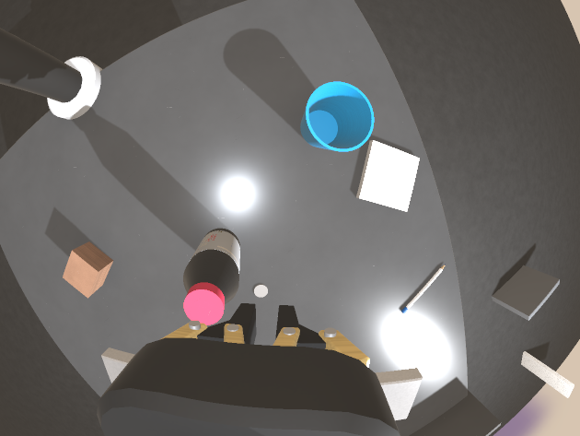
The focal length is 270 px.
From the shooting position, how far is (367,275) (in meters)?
0.39

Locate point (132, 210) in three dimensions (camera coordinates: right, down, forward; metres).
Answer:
(-0.208, -0.010, 0.315)

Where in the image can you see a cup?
(337,118)

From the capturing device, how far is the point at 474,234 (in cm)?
141.0

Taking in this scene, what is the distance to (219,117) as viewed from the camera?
1.035 feet

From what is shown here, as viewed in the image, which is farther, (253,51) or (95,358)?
(95,358)

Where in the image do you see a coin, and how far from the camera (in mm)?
(261, 290), 359 mm

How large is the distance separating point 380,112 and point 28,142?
53.7cm

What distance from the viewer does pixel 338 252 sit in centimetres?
37.1

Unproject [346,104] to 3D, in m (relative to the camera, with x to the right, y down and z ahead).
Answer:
(0.066, -0.132, 0.292)

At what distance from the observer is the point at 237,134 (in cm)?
32.3

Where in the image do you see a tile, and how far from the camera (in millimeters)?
[388,176], 354 millimeters

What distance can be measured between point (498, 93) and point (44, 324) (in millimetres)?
2308

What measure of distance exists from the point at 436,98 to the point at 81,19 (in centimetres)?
197.0

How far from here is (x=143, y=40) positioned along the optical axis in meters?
0.94

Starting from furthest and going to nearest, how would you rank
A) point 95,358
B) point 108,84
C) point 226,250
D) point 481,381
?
point 481,381
point 95,358
point 108,84
point 226,250

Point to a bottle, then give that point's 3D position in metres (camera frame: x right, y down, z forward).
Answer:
(212, 276), at (-0.061, 0.047, 0.204)

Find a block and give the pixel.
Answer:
(87,268)

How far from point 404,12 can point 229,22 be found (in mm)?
1408

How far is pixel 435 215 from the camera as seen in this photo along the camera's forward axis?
39.0 centimetres

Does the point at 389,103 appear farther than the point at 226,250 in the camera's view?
Yes

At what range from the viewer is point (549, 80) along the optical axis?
1383mm

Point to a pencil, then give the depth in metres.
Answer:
[423, 289], 0.403 metres
